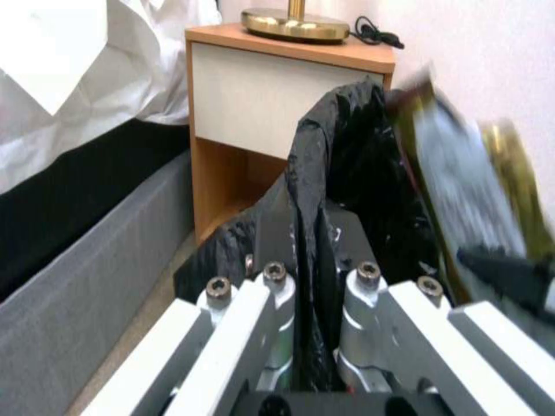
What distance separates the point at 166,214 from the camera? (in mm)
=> about 693 mm
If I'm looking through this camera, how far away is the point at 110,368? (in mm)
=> about 538 mm
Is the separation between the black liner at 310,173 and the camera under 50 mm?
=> no
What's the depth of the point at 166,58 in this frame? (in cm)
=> about 58.1 cm
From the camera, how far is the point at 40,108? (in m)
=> about 0.332 m
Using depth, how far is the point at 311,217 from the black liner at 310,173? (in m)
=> about 0.018 m
